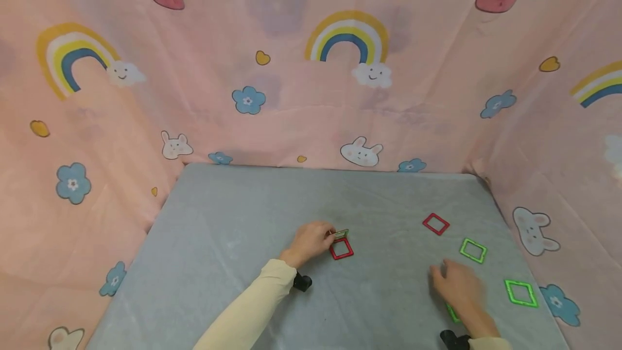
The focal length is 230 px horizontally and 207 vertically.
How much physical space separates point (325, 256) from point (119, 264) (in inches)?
20.05

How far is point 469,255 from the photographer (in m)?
0.599

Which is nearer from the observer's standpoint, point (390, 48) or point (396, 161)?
point (390, 48)

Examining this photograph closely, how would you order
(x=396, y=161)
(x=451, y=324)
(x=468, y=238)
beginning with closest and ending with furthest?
(x=451, y=324)
(x=468, y=238)
(x=396, y=161)

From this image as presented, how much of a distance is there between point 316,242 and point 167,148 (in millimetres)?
579

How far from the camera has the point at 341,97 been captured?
2.014 ft

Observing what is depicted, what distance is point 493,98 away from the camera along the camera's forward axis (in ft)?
1.850

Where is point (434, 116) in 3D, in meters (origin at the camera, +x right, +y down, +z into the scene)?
(0.351, -0.172, 0.622)

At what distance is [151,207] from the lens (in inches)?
27.25

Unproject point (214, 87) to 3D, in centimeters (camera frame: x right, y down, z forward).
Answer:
(-22.1, -24.4, 59.1)

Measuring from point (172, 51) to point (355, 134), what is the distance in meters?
0.516

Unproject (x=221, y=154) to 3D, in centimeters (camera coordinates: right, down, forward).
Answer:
(-26.6, -7.7, 77.5)

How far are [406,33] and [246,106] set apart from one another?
0.400 metres

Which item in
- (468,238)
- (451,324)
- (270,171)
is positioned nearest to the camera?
(451,324)

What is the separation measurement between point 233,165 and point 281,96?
1.154ft

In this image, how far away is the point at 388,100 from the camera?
605 mm

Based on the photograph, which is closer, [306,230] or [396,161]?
[306,230]

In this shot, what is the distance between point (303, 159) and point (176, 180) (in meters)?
0.433

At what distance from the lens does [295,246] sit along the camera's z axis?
0.518 metres

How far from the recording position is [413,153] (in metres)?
0.724

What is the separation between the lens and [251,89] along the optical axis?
0.591m

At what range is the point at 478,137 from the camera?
655 millimetres
